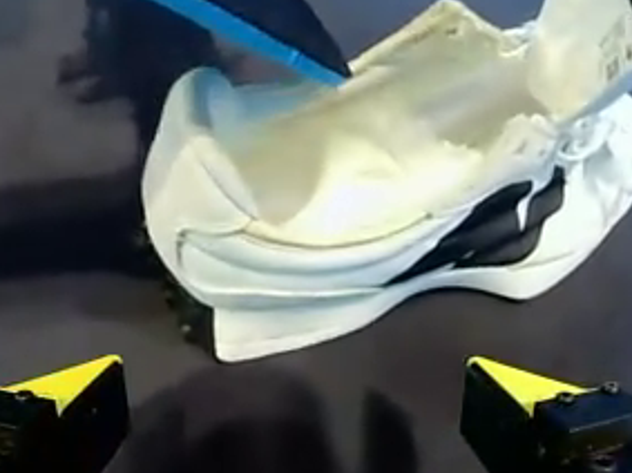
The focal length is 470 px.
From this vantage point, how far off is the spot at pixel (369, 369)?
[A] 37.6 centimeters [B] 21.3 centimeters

[B]

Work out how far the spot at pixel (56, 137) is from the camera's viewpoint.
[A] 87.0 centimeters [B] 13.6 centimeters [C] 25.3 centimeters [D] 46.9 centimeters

[C]

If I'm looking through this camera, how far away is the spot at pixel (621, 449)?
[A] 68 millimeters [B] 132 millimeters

[A]

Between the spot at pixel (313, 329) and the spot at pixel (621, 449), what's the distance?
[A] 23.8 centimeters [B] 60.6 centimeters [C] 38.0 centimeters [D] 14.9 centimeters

[D]

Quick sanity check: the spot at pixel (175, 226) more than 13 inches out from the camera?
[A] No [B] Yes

[A]

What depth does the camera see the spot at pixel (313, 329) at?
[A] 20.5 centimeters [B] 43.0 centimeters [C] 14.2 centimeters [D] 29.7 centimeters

[A]

